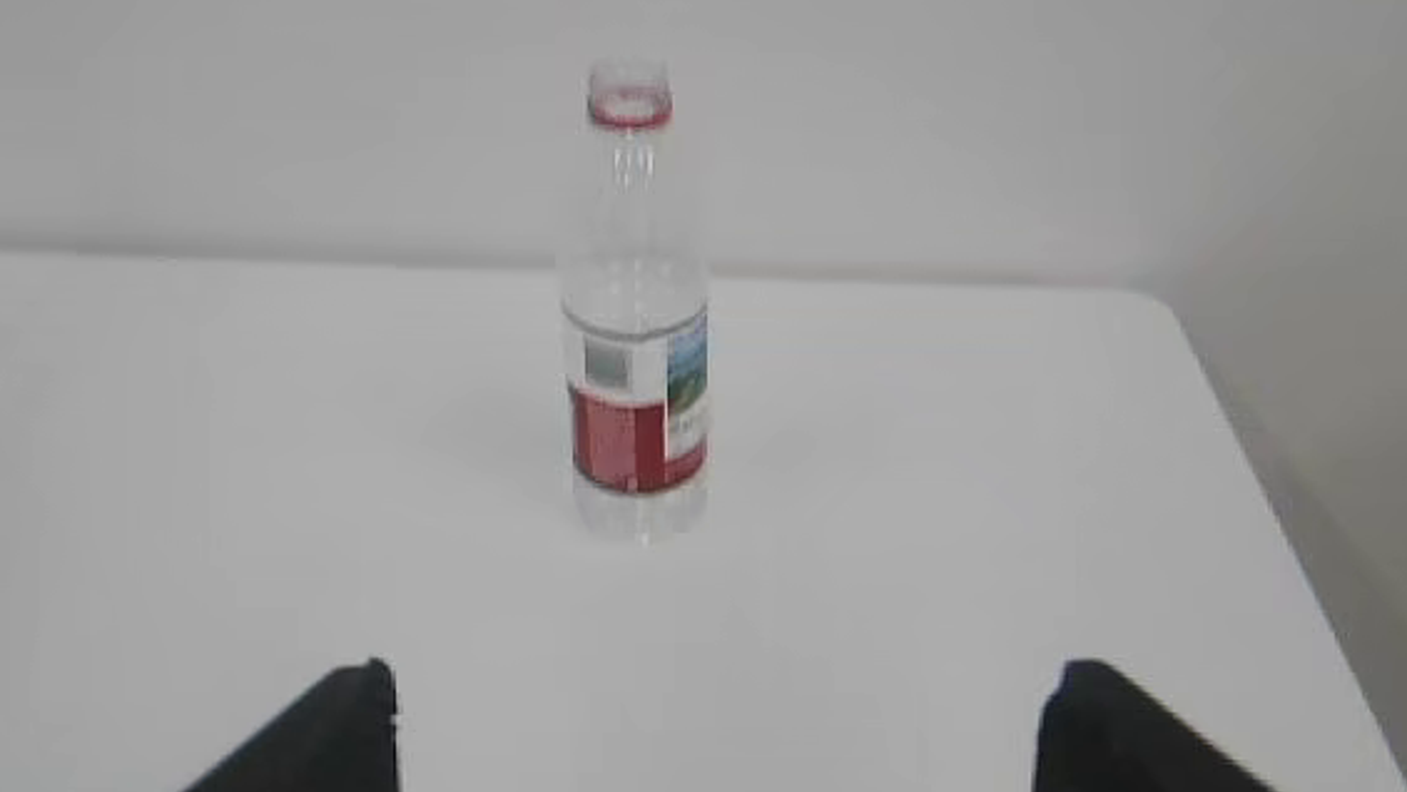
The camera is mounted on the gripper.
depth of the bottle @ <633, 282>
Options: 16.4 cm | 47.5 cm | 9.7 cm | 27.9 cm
47.5 cm
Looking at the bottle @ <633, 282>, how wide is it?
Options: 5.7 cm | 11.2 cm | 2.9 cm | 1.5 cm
5.7 cm
